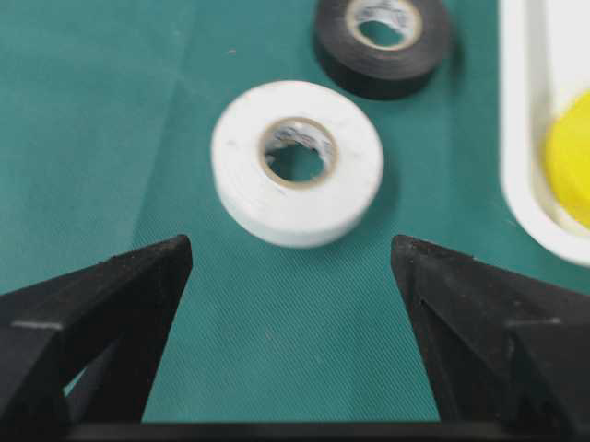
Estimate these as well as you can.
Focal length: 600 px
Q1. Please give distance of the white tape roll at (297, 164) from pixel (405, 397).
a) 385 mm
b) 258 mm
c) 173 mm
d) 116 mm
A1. d) 116 mm

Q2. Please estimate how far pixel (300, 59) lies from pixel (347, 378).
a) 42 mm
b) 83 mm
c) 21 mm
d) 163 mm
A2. d) 163 mm

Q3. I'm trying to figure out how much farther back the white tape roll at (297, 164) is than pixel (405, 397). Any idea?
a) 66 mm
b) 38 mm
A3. b) 38 mm

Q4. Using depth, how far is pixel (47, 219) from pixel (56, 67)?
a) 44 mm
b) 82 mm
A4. b) 82 mm

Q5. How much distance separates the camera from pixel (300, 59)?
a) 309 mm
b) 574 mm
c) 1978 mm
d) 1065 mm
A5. a) 309 mm

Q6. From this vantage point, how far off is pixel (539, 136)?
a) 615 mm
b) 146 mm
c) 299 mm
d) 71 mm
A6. c) 299 mm

